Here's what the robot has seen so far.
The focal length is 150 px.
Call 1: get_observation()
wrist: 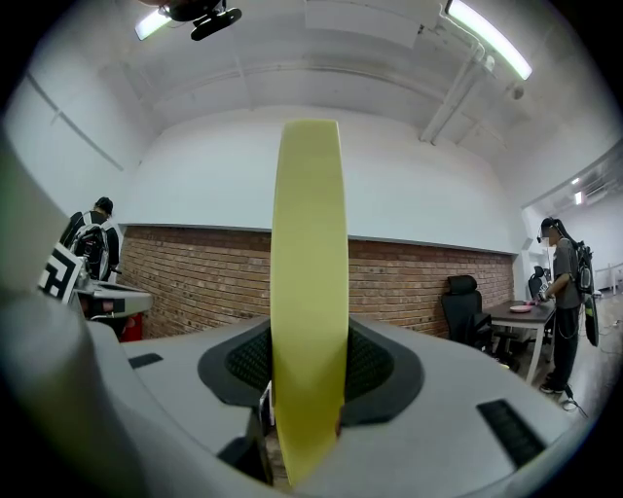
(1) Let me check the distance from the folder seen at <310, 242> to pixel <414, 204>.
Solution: 54.5 inches.
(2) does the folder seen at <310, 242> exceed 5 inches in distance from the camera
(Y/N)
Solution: N.
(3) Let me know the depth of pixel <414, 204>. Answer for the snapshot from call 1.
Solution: 43.2 inches.
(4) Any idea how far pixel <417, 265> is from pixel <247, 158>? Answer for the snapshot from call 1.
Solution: 69.8 inches.
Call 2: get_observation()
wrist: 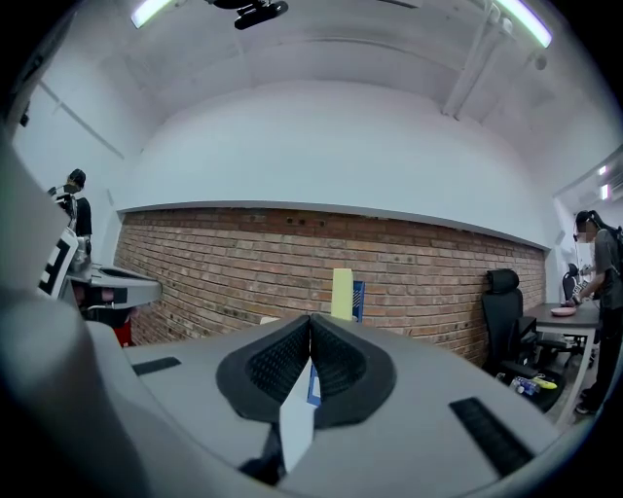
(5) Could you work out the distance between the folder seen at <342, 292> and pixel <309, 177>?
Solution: 26.6 inches.
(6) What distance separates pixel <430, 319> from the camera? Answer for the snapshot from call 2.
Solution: 26.2 inches.
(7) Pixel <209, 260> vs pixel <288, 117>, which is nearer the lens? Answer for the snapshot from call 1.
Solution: Pixel <209, 260>.
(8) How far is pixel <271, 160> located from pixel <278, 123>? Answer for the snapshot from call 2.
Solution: 16.5 inches.
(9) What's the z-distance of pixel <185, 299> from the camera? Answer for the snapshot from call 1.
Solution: 38.3 inches.
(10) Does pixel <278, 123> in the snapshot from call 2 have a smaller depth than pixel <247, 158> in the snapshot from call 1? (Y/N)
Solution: Y.
